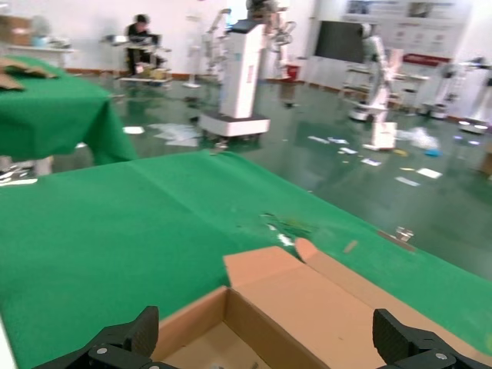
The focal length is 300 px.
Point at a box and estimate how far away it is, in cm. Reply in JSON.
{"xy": [14, 27], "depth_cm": 330.0}
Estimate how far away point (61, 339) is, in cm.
31.0
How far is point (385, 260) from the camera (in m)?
0.519
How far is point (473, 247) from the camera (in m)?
1.903
